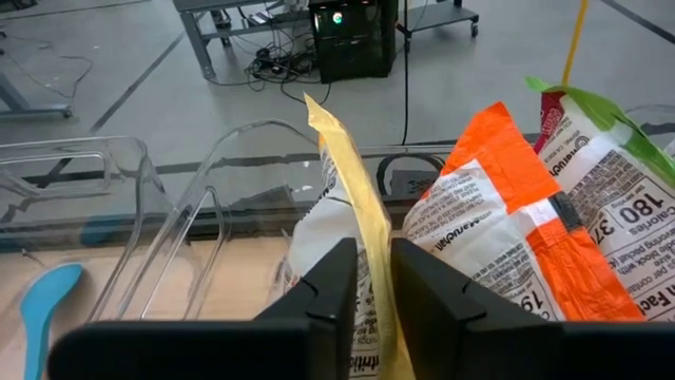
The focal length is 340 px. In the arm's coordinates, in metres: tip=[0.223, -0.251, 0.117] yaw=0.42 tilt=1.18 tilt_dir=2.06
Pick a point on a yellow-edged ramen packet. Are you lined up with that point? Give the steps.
Yellow-edged ramen packet: at (343, 179)
Going straight down, the gripper lands at: (371, 250)
Error right in the picture ≈ -0.008 m
Error up in the picture ≈ 0.022 m
Picture right, in the arm's axes = (cos(yaw), sin(yaw)) = (cos(0.42), sin(0.42)) = (0.913, 0.408)
Picture up, in the arm's axes = (-sin(yaw), cos(yaw)) = (-0.408, 0.913)
Move = error right × picture right + error up × picture up = -0.008 × (0.913, 0.408) + 0.022 × (-0.408, 0.913) = (-0.016, 0.017) m
Target = tip + move = (0.223, -0.251) + (-0.016, 0.017) = (0.207, -0.234) m
Distance to move = √((-0.016)² + 0.017²) = 0.023 m
Lined up (within 0.02 m)? 0.023 ≥ 0.02, so no
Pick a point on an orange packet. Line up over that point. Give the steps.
Orange packet: at (517, 232)
Going straight down, the gripper lands at: (371, 250)
Error right in the picture ≈ 0.043 m
Error up in the picture ≈ -0.002 m
Picture right, in the arm's axes = (cos(yaw), sin(yaw)) = (cos(0.42), sin(0.42)) = (0.913, 0.408)
Picture up, in the arm's axes = (-sin(yaw), cos(yaw)) = (-0.408, 0.913)
Move = error right × picture right + error up × picture up = 0.043 × (0.913, 0.408) + (-0.002) × (-0.408, 0.913) = (0.040, 0.016) m
Target = tip + move = (0.223, -0.251) + (0.040, 0.016) = (0.263, -0.235) m
Distance to move = √(0.040² + 0.016²) = 0.043 m
Lined up before the move (within 0.02 m)? 0.043 ≥ 0.02, so no
